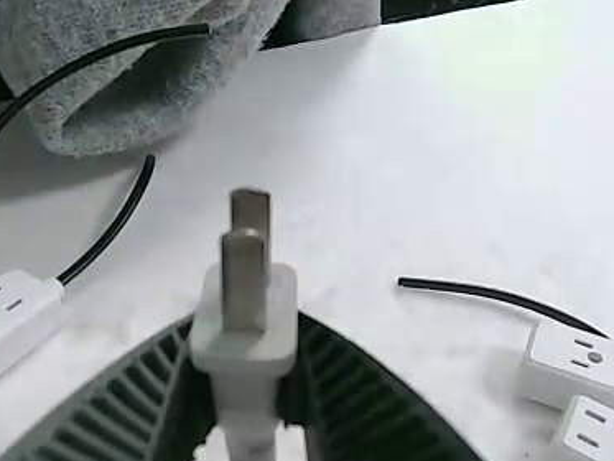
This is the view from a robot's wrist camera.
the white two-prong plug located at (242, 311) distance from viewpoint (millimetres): 115
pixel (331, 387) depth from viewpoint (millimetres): 110
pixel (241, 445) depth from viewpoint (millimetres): 131
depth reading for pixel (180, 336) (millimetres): 120
